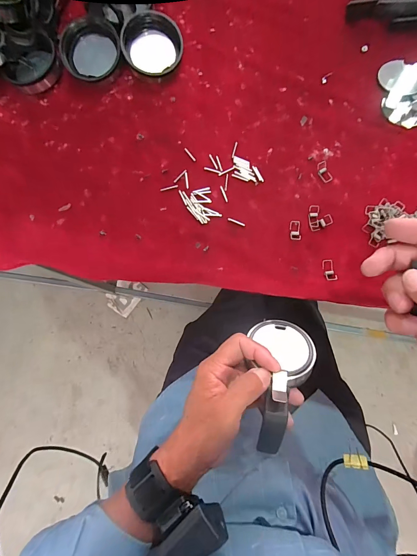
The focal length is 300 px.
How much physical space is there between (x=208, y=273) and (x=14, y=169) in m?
0.26

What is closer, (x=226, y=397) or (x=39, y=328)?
(x=226, y=397)

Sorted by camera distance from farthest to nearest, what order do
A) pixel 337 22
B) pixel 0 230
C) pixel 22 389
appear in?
pixel 22 389
pixel 337 22
pixel 0 230

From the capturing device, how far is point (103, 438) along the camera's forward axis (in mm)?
993

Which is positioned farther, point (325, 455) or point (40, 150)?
point (325, 455)

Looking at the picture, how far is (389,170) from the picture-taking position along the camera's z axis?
1.116 feet

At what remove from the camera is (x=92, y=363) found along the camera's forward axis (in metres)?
1.04

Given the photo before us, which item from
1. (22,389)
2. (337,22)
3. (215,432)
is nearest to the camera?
(215,432)

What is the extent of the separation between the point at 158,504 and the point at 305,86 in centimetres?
47.5

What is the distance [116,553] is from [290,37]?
593 mm

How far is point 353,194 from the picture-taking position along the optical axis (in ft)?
1.10

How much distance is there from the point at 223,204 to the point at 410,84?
270 millimetres

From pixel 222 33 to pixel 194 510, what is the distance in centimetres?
53.2

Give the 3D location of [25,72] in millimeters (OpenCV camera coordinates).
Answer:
(-228, -256, 368)

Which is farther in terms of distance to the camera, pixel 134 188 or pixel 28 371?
pixel 28 371

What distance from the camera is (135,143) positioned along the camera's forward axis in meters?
0.35

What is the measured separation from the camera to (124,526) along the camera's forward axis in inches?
10.41

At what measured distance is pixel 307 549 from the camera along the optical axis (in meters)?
0.25

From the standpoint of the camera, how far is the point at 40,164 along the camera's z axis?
35.2cm

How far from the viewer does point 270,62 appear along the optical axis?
1.223 ft

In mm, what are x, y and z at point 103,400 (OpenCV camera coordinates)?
(-364, 422, 1019)

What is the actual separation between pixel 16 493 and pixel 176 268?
3.423ft

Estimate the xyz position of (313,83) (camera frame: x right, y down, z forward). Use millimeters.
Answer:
(129, -239, 363)
